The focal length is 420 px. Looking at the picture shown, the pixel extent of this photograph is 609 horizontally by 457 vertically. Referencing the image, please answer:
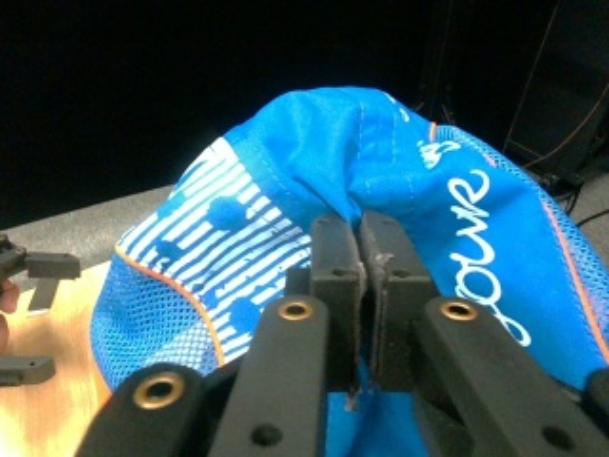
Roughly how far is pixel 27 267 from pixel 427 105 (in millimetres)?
1388

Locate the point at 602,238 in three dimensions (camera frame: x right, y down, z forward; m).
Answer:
(0.997, 0.035, 1.358)

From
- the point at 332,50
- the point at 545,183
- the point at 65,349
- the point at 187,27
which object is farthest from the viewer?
the point at 545,183

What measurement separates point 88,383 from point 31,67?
0.943 metres

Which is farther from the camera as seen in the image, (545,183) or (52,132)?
(545,183)

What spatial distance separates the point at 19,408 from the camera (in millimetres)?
350

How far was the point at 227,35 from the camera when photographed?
3.673 feet

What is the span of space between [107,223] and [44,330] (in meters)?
0.950

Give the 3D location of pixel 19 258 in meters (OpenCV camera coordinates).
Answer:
(-0.241, 0.025, 0.352)

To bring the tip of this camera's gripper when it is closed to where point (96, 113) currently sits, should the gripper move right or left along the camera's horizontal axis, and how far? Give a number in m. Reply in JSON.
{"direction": "left", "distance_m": 0.573}

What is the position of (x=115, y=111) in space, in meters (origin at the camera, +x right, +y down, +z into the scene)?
(-0.518, -0.321, 1.136)

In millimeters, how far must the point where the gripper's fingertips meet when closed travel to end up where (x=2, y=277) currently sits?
349

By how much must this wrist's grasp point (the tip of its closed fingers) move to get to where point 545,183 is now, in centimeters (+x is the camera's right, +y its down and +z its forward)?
(89.3, -17.5, 141.7)

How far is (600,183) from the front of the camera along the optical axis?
5.210ft

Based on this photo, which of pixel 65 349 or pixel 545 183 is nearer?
pixel 65 349

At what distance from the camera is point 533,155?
141.7 cm

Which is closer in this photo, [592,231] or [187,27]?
[187,27]

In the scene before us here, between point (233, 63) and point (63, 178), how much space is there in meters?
0.591

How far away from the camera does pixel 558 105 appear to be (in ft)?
4.175

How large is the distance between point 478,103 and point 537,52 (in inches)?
10.15

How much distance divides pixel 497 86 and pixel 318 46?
0.579m

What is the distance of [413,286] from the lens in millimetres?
78

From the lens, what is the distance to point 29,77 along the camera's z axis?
100.6cm

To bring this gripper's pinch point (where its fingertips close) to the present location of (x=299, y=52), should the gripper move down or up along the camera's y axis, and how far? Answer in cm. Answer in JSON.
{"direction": "up", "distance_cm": 53.1}

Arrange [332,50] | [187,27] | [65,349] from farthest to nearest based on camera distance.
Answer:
1. [332,50]
2. [187,27]
3. [65,349]

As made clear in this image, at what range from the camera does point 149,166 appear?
1.281m

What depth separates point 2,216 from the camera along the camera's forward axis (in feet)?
3.967
